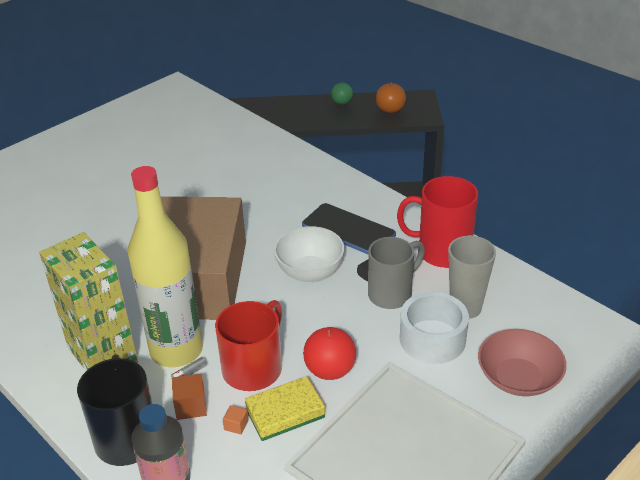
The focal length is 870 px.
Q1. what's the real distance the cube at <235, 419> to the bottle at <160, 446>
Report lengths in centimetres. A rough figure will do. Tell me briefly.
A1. ~13cm

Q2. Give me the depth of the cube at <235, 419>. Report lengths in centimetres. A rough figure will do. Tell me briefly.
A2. The camera is 111cm from the cube at <235, 419>.

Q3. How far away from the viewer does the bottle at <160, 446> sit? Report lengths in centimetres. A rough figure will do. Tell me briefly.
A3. 99cm.

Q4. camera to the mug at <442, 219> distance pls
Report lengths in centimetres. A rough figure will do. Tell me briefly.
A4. It's 130cm away.

